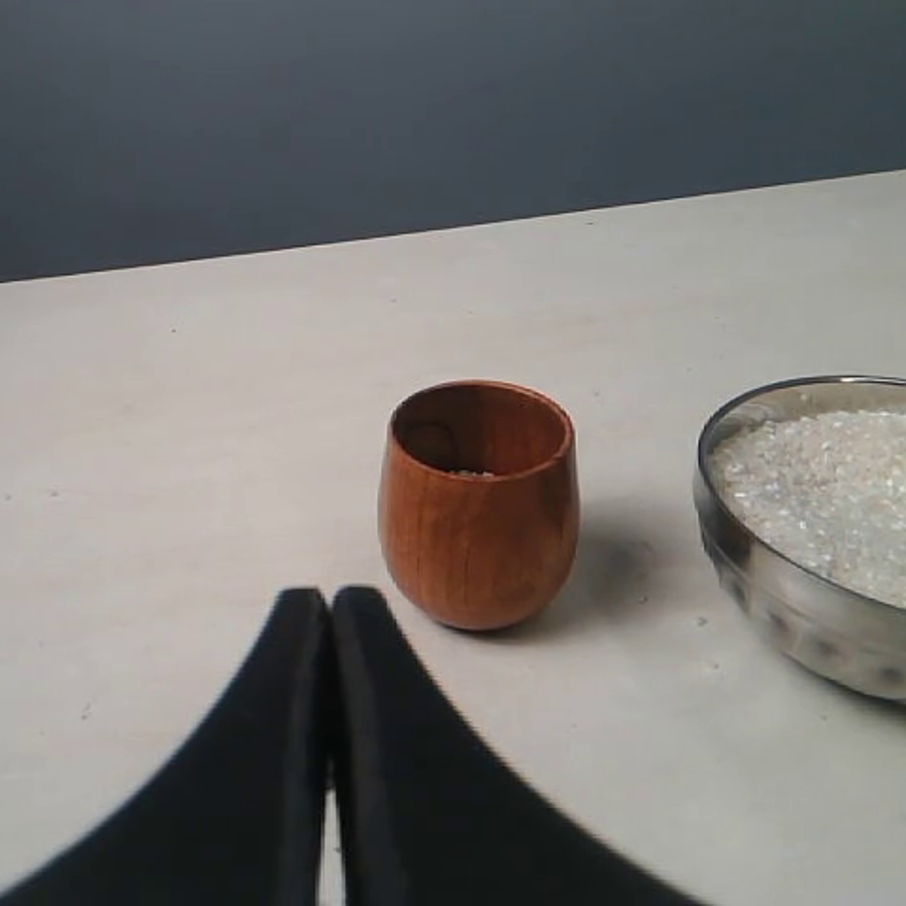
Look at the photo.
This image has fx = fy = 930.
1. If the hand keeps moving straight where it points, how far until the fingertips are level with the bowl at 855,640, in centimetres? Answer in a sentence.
To be level with the bowl at 855,640, the gripper must still advance 14.1 cm.
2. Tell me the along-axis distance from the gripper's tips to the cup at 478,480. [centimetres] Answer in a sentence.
Moving straight along its axis, the tool tip reaches the level of the cup at 478,480 after 18.3 cm.
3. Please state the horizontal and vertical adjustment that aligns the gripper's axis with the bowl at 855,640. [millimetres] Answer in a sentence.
The in-plane displacement from the gripper axis to the bowl at 855,640 amounts to 161 mm right and 93 mm down.
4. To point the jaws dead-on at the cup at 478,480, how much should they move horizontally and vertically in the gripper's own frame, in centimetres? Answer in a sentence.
In the gripper's frame, pointing the fingers straight at the cup at 478,480 calls for a shift of 5.2 cm right and 5.9 cm down.
